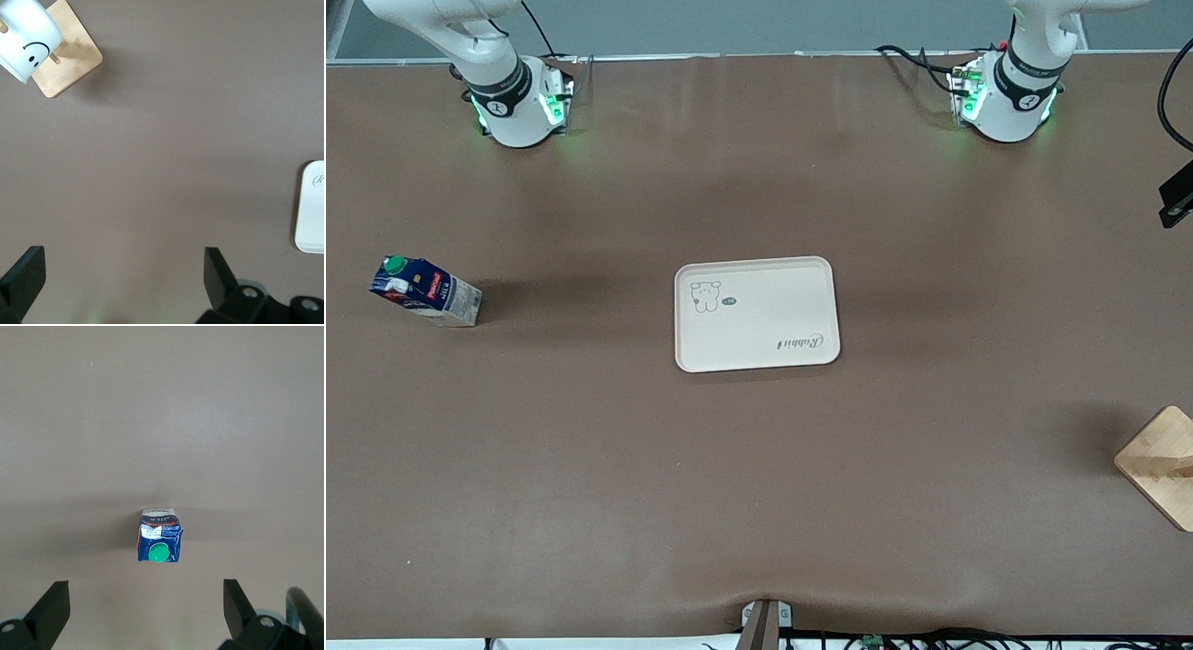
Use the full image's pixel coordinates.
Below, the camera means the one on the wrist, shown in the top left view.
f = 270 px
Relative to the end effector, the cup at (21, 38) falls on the left.
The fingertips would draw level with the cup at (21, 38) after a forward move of 192 mm.
